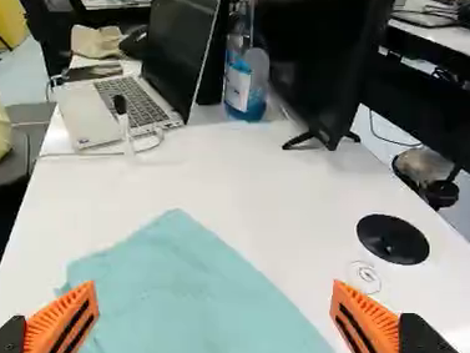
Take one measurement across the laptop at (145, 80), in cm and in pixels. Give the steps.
True size ≈ 34.9 cm
Endpoints: (84, 147), (218, 1)
Size in the image = √((218 − 84)² + (147 − 1)²) = 198 px
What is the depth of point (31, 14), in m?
1.428
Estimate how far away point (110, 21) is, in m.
1.722
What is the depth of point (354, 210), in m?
0.439
